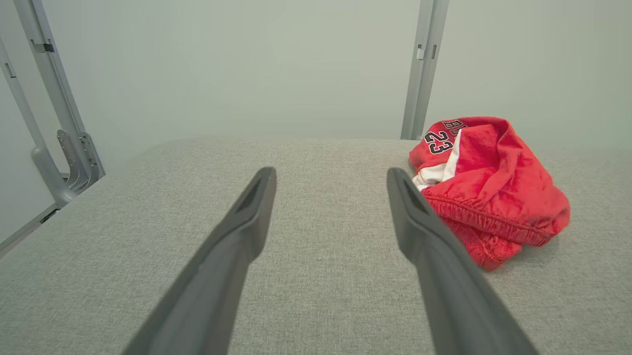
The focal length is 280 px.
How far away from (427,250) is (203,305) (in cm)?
5.7

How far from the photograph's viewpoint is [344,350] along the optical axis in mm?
203

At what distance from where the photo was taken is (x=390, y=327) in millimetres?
215

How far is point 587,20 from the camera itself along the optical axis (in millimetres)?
633

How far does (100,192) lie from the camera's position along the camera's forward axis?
38.0 cm

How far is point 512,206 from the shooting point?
239 mm

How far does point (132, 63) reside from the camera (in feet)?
2.46

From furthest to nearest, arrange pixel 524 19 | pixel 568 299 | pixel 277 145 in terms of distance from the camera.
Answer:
pixel 524 19 → pixel 277 145 → pixel 568 299

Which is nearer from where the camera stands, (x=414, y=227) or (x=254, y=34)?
(x=414, y=227)

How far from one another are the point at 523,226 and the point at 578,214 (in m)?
0.15

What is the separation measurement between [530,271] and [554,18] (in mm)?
744

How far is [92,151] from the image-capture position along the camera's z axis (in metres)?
0.91

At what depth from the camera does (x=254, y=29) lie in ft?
2.27

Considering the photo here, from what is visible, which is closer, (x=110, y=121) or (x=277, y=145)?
(x=277, y=145)

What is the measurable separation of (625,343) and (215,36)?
0.87 meters

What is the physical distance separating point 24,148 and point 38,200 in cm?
15.0

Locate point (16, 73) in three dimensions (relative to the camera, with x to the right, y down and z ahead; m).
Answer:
(-0.782, -0.270, 0.686)

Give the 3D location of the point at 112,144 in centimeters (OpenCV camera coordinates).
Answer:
(-65.6, -10.6, 89.4)

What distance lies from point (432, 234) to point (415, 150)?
1.081ft

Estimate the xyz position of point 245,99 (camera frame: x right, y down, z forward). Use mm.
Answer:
(-201, -224, 791)

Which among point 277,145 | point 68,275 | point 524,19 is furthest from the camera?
point 524,19

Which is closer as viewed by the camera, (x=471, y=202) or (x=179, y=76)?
(x=471, y=202)

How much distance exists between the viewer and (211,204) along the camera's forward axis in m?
0.34
